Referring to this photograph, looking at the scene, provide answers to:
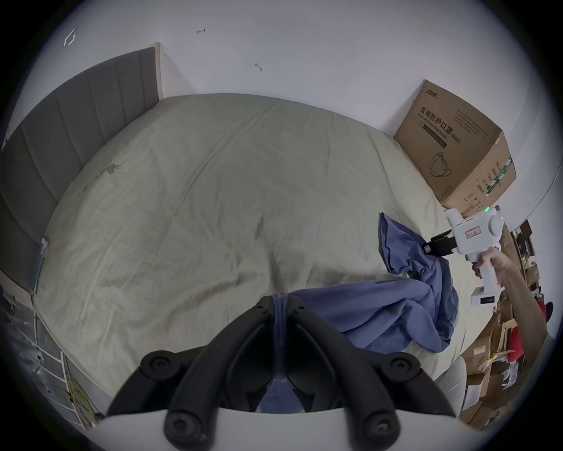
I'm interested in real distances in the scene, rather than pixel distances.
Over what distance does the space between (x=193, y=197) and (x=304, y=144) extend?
14.14 inches

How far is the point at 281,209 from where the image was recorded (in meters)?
0.310

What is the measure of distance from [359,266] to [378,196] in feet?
0.780

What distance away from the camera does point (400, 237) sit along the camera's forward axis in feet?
1.072

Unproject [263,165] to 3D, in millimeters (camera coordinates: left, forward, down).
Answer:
(43, 372, -143)

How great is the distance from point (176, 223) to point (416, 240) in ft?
1.762

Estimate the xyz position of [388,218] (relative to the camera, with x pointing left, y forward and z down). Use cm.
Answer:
(-26.1, 35.3, -1.9)

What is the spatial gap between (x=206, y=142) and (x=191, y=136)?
74 millimetres

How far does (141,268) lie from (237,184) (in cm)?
23.8

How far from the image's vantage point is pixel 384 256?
299 millimetres

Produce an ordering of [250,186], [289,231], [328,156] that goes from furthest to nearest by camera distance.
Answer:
[328,156] → [250,186] → [289,231]

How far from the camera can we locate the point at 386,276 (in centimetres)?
27.6

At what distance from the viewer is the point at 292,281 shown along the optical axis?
241 mm

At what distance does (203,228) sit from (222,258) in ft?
0.210

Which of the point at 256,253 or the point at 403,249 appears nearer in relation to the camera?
the point at 256,253

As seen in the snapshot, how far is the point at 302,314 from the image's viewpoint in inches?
3.17

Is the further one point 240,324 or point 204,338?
point 204,338

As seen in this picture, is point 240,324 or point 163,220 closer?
point 240,324

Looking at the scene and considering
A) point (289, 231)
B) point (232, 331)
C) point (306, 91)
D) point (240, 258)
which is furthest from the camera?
point (306, 91)

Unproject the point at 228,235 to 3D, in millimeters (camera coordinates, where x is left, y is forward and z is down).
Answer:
(86, 261, 15)

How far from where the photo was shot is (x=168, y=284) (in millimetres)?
198

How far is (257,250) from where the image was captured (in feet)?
0.844

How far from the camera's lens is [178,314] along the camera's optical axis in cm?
18.0
